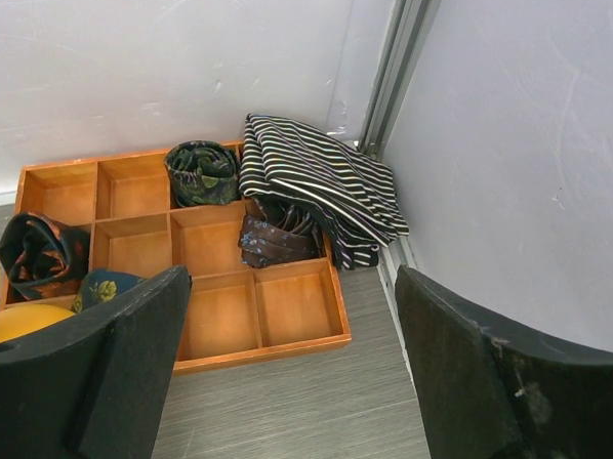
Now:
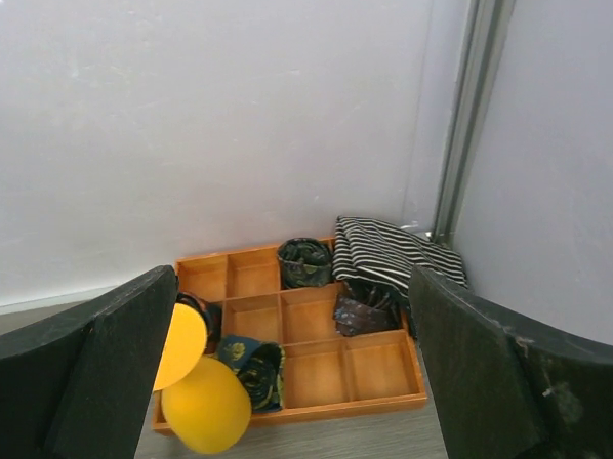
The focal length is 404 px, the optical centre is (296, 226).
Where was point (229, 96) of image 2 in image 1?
out of view
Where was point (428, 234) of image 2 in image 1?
[356, 143]
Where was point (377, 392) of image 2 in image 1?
[292, 332]
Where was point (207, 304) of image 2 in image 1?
[64, 229]
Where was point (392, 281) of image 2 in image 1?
[314, 198]
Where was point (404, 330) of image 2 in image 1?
[326, 258]
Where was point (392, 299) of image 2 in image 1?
[313, 221]
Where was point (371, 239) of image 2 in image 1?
[290, 144]
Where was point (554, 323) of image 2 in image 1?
[510, 252]
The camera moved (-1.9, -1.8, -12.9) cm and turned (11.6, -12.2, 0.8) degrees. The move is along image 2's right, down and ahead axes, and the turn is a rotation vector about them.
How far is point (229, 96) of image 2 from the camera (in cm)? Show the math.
Match in image 1: out of view, so can't triangulate
Depth ≈ 46.1 cm
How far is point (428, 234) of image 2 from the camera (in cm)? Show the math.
Match in image 1: (356, 143)
Lens distortion: small
Without the rotation = (356, 143) rotated by (-11.6, 12.2, -0.8) degrees = (445, 222)
Disparity in x = 445 − 428 = 17 px
Pixels from centre = 445 − 296 = 149 px
Depth = (focal length × move right − pixels from centre × move ahead) ÷ disparity = (404 × (-1.9) − 149 × (-12.9)) ÷ 17 = (-767.6 − (-1922.1)) ÷ 17 = 1154.5 ÷ 17 = 67.9 cm
